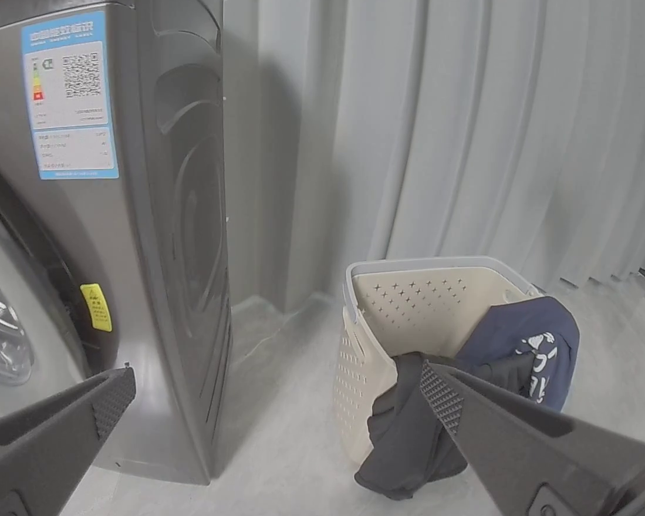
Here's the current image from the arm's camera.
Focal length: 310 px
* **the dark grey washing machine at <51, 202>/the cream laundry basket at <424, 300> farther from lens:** cream laundry basket
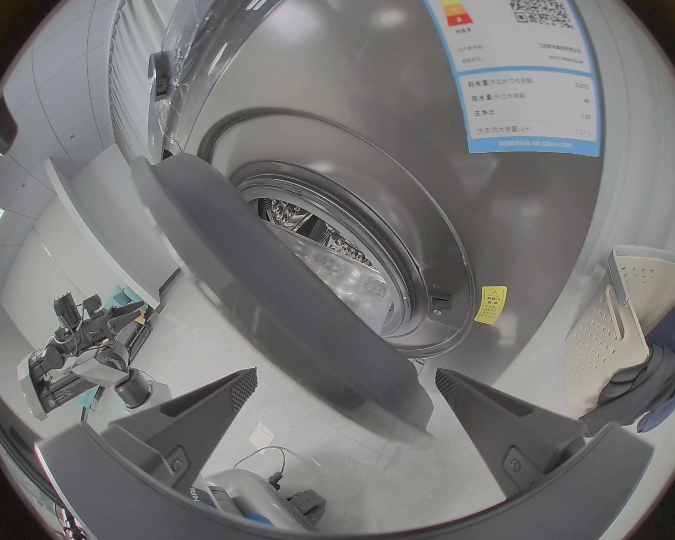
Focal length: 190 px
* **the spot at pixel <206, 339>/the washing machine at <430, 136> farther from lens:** spot at pixel <206, 339>
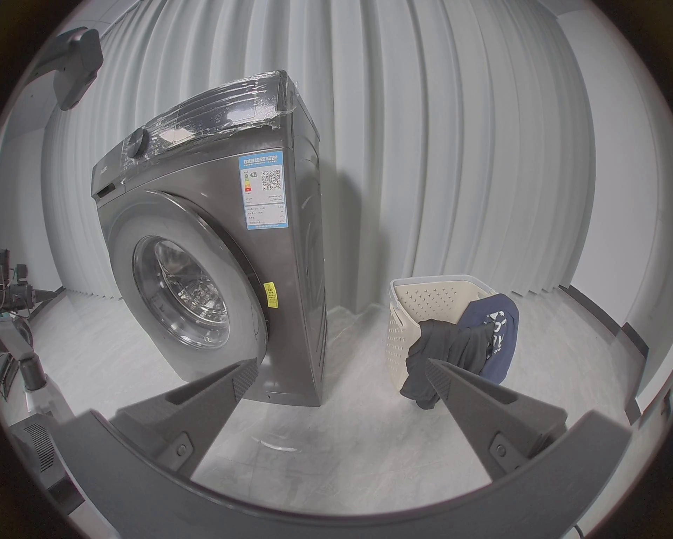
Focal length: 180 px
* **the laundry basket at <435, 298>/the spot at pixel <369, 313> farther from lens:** spot at pixel <369, 313>
